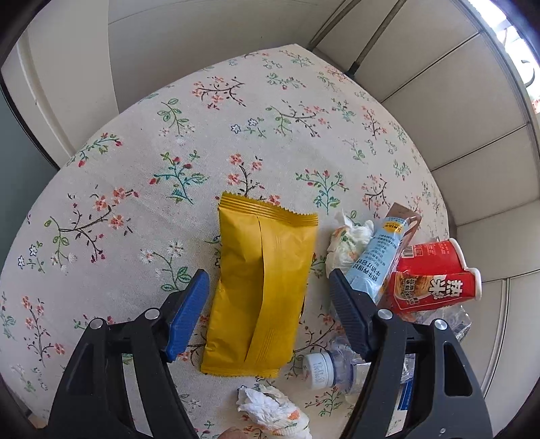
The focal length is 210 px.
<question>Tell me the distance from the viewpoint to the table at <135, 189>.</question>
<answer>About 12.1 centimetres.</answer>
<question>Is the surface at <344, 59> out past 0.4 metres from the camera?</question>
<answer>Yes.</answer>
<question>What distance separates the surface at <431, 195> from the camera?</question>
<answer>About 28.9 centimetres.</answer>
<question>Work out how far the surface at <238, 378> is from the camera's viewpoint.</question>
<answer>About 12.1 centimetres.</answer>
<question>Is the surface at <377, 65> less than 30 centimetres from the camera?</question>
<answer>No.</answer>
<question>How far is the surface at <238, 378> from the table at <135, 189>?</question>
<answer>About 15.4 centimetres.</answer>
